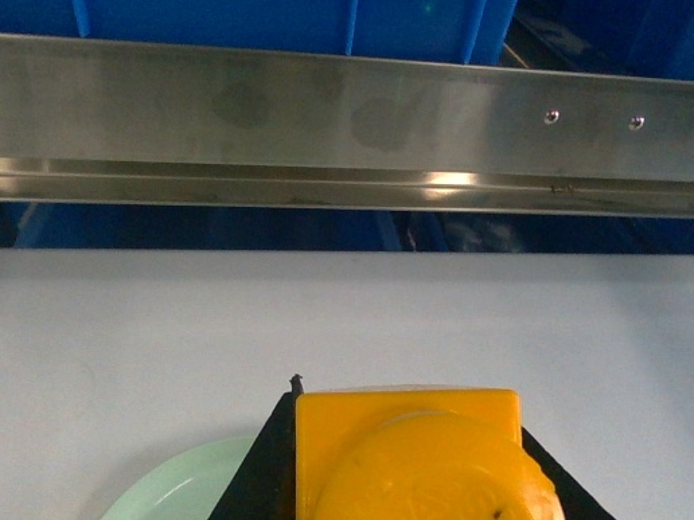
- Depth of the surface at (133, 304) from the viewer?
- 39 cm
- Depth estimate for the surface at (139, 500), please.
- 28 cm
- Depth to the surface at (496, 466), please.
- 6 cm
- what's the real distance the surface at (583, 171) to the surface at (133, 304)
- 33 cm
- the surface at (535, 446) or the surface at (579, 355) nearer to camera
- the surface at (535, 446)
